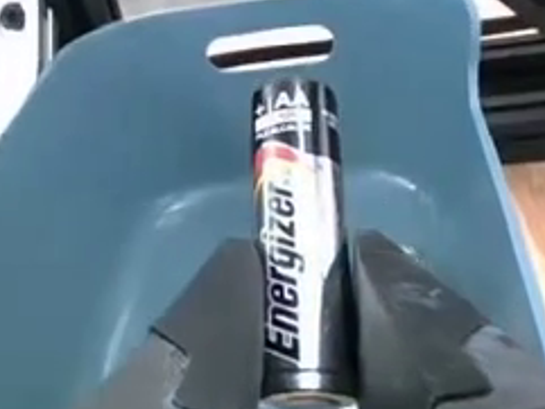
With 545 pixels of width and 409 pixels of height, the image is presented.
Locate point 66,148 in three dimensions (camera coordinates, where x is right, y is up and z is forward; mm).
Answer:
(-69, 19, 241)

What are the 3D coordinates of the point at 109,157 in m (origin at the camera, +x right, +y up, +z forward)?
(-0.061, 0.018, 0.268)

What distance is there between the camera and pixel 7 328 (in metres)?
0.196

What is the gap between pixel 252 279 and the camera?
9.1 cm

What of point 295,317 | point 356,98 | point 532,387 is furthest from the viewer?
point 356,98

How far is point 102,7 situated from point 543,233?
0.182 m

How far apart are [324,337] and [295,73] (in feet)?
0.674

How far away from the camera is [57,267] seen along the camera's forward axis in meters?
0.227

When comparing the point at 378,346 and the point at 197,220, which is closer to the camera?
the point at 378,346

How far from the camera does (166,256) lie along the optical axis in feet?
0.921

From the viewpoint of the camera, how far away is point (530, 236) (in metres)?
0.266

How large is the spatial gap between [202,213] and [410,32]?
10.7 cm

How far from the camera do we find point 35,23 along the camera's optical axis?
0.255 meters

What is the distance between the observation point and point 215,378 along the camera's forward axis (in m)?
0.067

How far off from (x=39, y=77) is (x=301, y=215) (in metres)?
0.158

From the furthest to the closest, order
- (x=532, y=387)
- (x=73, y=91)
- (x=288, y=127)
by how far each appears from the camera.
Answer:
(x=73, y=91) → (x=288, y=127) → (x=532, y=387)

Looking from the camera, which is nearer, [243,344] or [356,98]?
[243,344]

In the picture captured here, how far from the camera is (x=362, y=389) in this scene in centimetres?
7.1

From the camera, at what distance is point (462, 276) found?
9.32 inches

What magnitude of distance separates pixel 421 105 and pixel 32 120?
0.445 ft

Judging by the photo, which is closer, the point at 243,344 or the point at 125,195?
the point at 243,344

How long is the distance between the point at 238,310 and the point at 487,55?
0.271 m

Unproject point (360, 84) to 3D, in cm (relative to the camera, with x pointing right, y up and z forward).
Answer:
(3.2, 4.5, 27.5)
